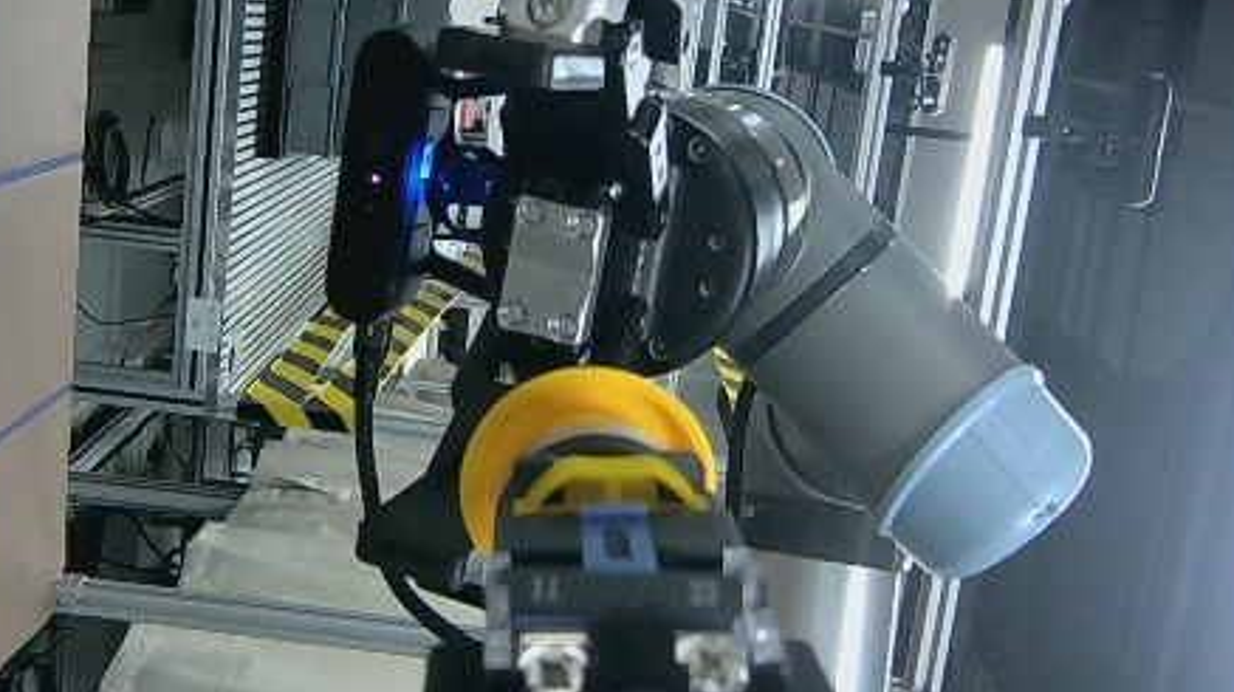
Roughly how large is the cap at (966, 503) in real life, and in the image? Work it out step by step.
True span ≈ 7.3 cm
Edge pixels: (912, 558), (1064, 406)
Span in pixels = sqrt((1064 - 912)^2 + (558 - 406)^2) = 215 px
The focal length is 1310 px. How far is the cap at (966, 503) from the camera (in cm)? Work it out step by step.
Depth = focal length * true span / span in pixels = 1310 * 7.3 / 215 = 44.5 cm
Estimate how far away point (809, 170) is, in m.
0.44
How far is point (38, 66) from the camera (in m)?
1.18
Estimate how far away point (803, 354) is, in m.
0.44
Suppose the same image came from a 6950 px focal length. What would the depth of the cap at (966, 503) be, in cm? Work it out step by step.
Depth = focal length * true span / span in pixels = 6950 * 7.3 / 215 = 236.0 cm
